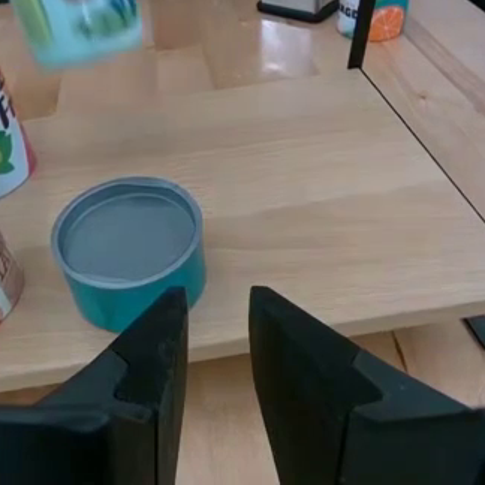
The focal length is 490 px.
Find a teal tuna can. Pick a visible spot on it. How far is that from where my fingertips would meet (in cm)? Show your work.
Where the fingertips would meet: pixel (215, 306), depth ≈ 11.0 cm
Teal tuna can: pixel (129, 250), depth ≈ 20.5 cm
Forward = object depth − fingertip depth = 20.5 − 11.0 = 9.5 cm
Right of the fingertips ≈ -2.8 cm
Down from the fingertips ≈ -0.7 cm
Total distance = √(forward² + right² + down²) = √(9.5² + (-2.8)² + (-0.7)²) = 9.9 cm
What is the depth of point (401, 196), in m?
0.25
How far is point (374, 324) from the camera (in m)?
0.20
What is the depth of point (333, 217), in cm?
24.1
